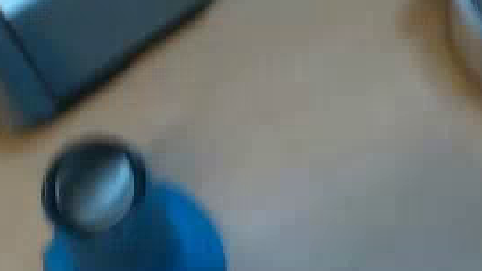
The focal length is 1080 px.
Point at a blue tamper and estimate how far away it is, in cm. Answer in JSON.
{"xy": [134, 254], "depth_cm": 26.0}
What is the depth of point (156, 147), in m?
0.325
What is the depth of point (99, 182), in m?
0.246
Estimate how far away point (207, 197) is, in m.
0.319
